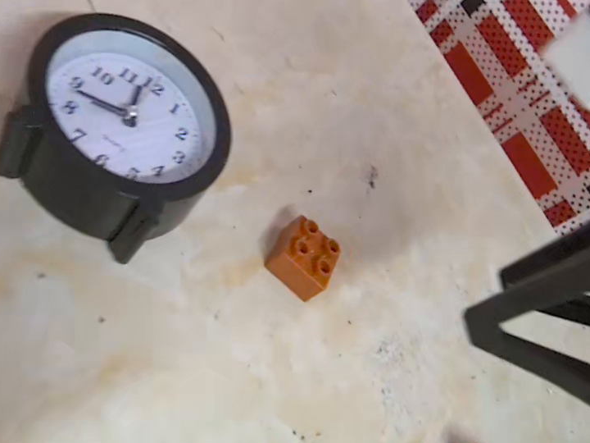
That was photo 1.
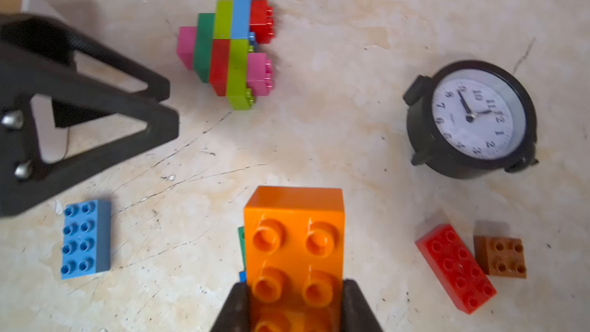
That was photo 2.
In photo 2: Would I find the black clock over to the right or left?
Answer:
Right
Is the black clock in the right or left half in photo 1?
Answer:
Left
